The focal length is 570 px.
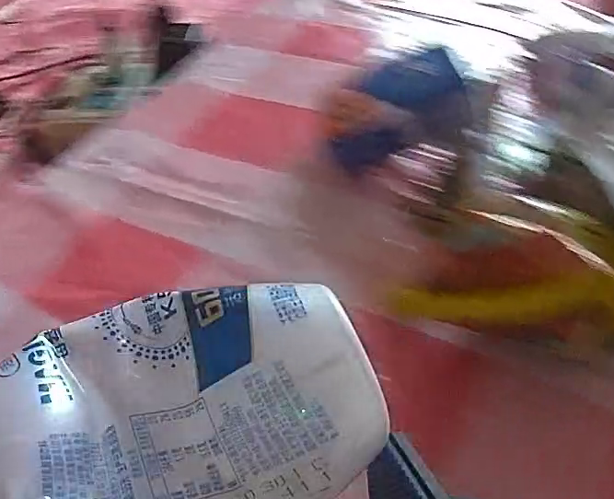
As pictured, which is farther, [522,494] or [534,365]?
[534,365]

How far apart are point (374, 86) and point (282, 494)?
18.9 centimetres

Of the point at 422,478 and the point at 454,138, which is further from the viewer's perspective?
the point at 454,138

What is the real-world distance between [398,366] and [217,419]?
9.8 centimetres

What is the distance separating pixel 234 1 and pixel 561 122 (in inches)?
21.01

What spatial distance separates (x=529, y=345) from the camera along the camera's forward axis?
0.189 meters

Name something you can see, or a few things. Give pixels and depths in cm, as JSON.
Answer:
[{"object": "dented white can", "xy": [163, 446], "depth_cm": 9.5}]

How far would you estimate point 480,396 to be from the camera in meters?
0.176

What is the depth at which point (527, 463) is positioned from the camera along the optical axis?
0.159m

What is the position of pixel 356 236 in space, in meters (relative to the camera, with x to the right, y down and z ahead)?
(0.020, -0.005, 0.227)

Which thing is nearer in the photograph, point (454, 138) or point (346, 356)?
point (346, 356)

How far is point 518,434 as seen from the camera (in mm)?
166

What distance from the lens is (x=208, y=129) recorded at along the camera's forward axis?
0.282 meters

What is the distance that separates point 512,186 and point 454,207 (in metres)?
0.026

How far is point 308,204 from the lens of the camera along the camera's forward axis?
0.789 ft

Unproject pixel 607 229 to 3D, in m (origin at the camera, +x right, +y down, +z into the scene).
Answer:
(0.108, -0.009, 0.181)

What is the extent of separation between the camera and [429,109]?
224 millimetres

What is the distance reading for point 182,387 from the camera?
0.330 ft
